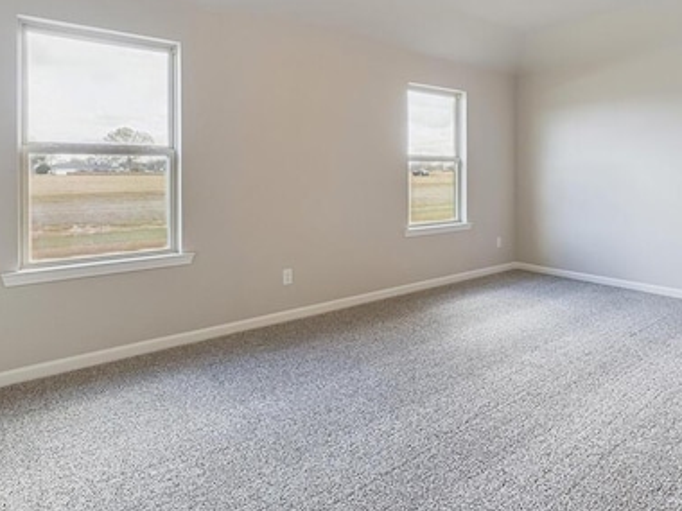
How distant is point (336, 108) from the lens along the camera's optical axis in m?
4.26

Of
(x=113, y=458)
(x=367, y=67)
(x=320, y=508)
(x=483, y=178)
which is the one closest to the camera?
(x=320, y=508)

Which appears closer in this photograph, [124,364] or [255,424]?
[255,424]

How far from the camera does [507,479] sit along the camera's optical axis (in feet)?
6.26

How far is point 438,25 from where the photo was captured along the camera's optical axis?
4363mm

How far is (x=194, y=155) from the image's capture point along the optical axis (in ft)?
11.7

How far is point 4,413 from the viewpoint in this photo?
2711mm

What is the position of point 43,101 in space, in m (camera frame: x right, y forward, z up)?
(-1.69, 3.12, 0.90)

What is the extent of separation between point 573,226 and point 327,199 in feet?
9.44

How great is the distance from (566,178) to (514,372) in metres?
3.24

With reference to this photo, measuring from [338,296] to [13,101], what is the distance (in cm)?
261

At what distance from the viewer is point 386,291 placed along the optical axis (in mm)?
4802

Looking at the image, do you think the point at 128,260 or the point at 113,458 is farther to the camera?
the point at 128,260

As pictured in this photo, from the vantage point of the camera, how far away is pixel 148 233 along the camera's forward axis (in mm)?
3578

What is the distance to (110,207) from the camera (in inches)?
134

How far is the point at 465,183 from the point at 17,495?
4.53 metres

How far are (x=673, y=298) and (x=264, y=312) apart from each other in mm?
3687

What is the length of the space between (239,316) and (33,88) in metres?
1.92

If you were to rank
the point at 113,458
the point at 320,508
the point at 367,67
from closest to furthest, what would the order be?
the point at 320,508
the point at 113,458
the point at 367,67

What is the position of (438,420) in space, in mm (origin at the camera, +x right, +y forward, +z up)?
(473, 2401, -777)

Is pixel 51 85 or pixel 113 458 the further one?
pixel 51 85

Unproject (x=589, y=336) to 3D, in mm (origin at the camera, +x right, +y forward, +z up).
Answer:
(1790, 3497, -578)

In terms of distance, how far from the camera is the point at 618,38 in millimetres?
4408
